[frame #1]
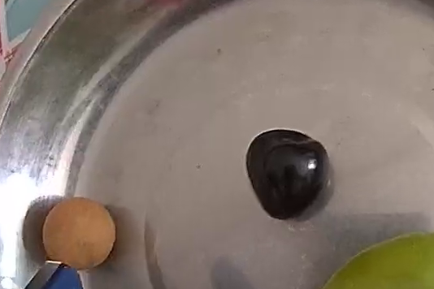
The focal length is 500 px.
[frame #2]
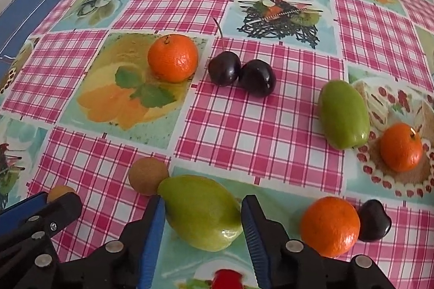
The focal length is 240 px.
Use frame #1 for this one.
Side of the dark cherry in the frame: right.
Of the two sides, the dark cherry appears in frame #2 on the right.
